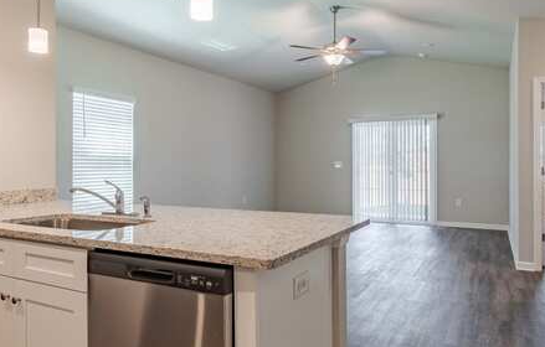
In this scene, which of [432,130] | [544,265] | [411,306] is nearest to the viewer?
[411,306]

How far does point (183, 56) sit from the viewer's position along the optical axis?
268 inches

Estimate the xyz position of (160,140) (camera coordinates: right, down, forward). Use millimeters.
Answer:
(-1679, -500, 6734)

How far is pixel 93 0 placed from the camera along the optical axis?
15.5 feet

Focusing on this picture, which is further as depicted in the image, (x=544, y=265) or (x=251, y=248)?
(x=544, y=265)

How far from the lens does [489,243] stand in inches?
254

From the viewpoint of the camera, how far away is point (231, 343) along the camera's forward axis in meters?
1.41

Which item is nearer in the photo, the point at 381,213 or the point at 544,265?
the point at 544,265

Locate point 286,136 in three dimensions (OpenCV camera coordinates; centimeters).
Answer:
(31, -82, 990)

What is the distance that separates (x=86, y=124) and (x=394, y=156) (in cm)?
572

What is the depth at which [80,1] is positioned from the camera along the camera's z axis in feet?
15.5

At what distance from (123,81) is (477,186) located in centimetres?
622

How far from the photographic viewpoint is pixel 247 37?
6.40 meters

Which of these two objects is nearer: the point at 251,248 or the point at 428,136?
the point at 251,248

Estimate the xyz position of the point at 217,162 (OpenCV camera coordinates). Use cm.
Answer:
(-98, -20, 809)

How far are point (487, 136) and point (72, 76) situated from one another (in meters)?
6.77

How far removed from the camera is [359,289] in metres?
4.13

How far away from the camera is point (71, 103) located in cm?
531

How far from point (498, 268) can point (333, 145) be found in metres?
4.89

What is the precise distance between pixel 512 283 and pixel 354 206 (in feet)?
16.1

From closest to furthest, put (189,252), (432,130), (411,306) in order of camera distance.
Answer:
(189,252), (411,306), (432,130)

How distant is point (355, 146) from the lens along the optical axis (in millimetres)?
9138

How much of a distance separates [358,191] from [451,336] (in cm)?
622
